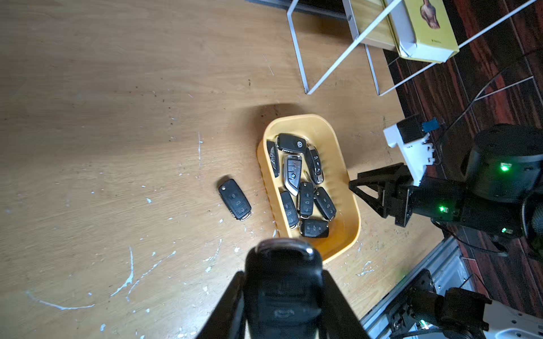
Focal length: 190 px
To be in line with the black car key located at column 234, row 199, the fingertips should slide 0.07 meters left.
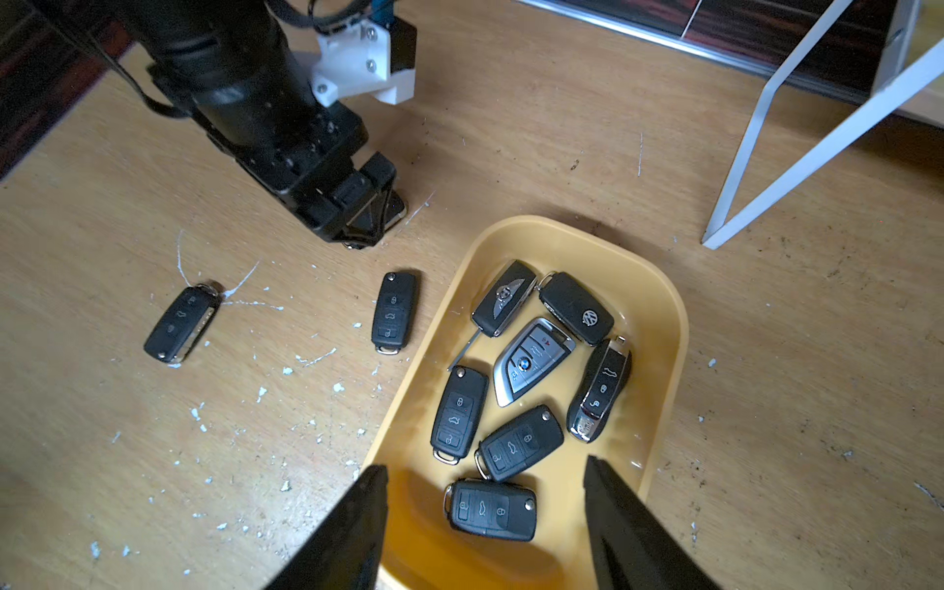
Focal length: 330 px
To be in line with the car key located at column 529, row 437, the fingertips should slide 0.04 meters right.
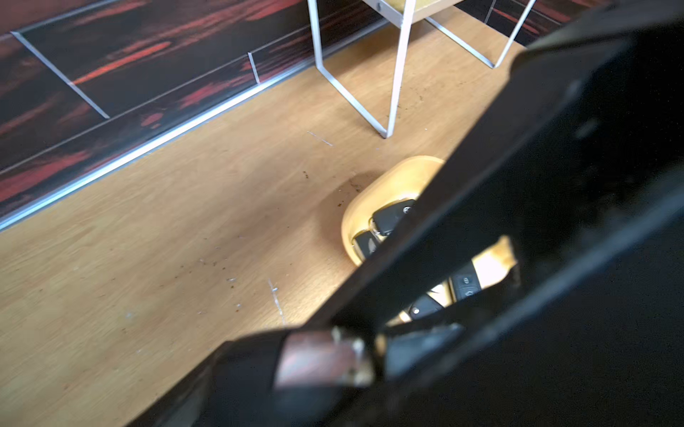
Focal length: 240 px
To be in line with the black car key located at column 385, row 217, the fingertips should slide 0.04 meters right.
